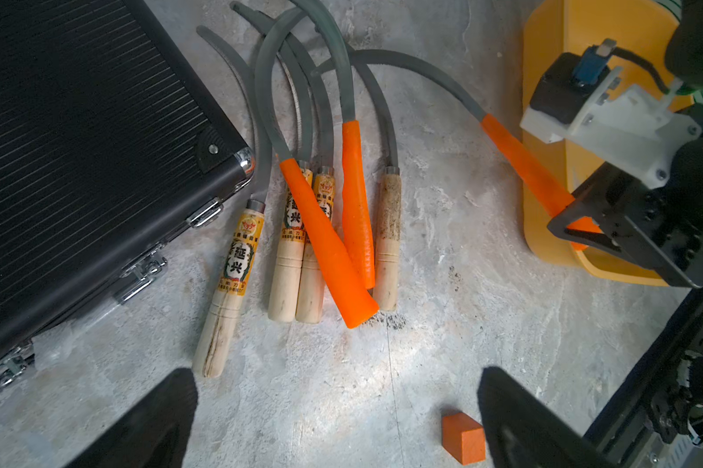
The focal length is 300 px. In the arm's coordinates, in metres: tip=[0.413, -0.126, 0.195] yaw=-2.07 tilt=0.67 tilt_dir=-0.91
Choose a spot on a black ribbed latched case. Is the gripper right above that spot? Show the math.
Black ribbed latched case: pixel (55, 122)
Where the gripper would land: (277, 299)
Offset right in the picture: about -0.142 m
Offset up in the picture: about 0.112 m
Picture right, in the arm's axes = (cos(yaw), sin(yaw)) = (cos(-2.07), sin(-2.07)) = (-0.479, -0.878)
Picture up, in the arm's axes = (-sin(yaw), cos(yaw)) = (0.878, -0.479)
Move = offset right * picture right + offset up * picture up = -0.142 * (-0.479, -0.878) + 0.112 * (0.878, -0.479) = (0.166, 0.071) m
Goal = tip + move = (0.413, -0.126) + (0.166, 0.071) = (0.579, -0.055) m
Distance to move = sqrt(0.166^2 + 0.071^2) = 0.181 m
Lined up (within 0.02 m)? 0.181 >= 0.02, so no
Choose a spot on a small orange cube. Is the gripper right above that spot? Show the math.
Small orange cube: pixel (464, 441)
Where the gripper would land: (277, 299)
Offset right in the picture: about 0.182 m
Offset up in the picture: about -0.135 m
Picture right, in the arm's axes = (cos(yaw), sin(yaw)) = (cos(-2.07), sin(-2.07)) = (-0.479, -0.878)
Picture up, in the arm's axes = (-sin(yaw), cos(yaw)) = (0.878, -0.479)
Move = offset right * picture right + offset up * picture up = 0.182 * (-0.479, -0.878) + (-0.135) * (0.878, -0.479) = (-0.206, -0.095) m
Goal = tip + move = (0.413, -0.126) + (-0.206, -0.095) = (0.207, -0.221) m
Distance to move = sqrt((-0.206)^2 + (-0.095)^2) = 0.227 m
Lined up (within 0.02 m)? 0.227 >= 0.02, so no
